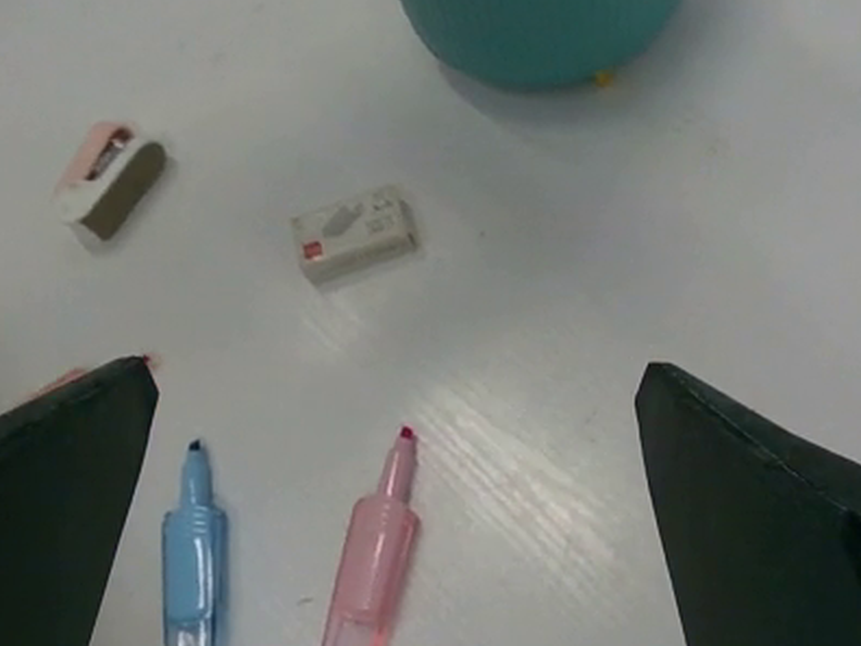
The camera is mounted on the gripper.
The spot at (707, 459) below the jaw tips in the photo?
Yes
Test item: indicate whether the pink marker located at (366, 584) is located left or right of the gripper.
left
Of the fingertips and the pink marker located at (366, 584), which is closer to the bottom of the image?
The pink marker located at (366, 584)
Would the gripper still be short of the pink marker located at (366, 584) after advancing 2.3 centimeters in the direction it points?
Yes
